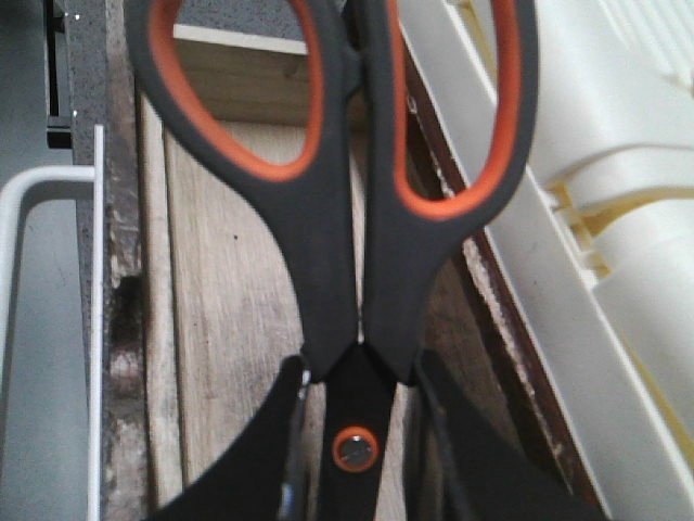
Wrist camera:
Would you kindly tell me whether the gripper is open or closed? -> Closed around an object
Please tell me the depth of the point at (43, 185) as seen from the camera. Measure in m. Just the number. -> 0.192
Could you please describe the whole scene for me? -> A pair of dark grey scissors with orange-lined handles is upright in the foreground, between the dark gripper fingers at the bottom. Behind it is a pale wooden surface with worn, dark edges. A white plastic object runs down the right side, and a pale-rimmed grey object is on the left.
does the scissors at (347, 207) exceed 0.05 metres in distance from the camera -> Yes
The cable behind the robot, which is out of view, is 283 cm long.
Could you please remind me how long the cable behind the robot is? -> The cable behind the robot is 283 cm long.
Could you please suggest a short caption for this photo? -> Scissors held above a wooden surface
